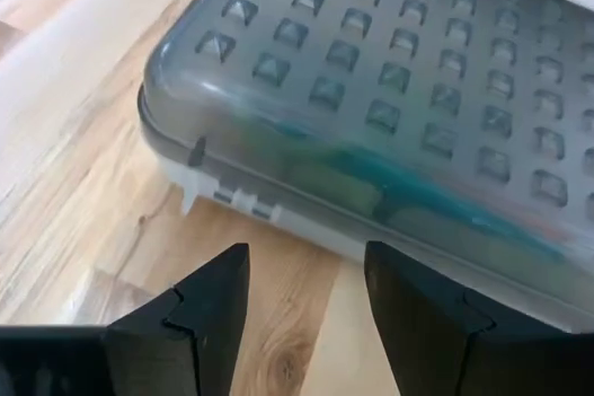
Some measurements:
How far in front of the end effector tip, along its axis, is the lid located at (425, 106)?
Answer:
0.010 metres more.
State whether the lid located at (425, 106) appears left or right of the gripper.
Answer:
Should be right.
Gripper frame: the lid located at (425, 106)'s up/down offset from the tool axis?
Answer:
The lid located at (425, 106) is 0.044 metres up.
